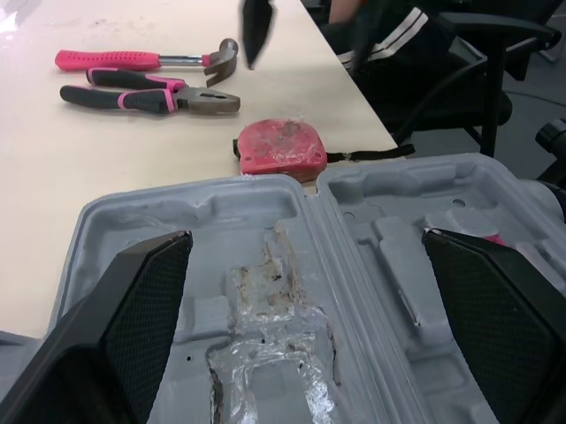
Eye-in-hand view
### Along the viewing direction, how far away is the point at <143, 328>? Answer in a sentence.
Along the camera's viewing axis, the point at <143, 328> is 69 mm out.

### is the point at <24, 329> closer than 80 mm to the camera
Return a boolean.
false

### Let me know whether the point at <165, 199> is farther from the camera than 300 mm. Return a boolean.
false

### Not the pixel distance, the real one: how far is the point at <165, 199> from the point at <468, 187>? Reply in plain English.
Straight-line distance, the point at <165, 199> to the point at <468, 187>: 183 mm.

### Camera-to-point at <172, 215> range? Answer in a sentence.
The camera sees the point at <172, 215> at a depth of 198 mm.

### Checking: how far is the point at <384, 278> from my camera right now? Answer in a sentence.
The camera sees the point at <384, 278> at a depth of 166 mm.

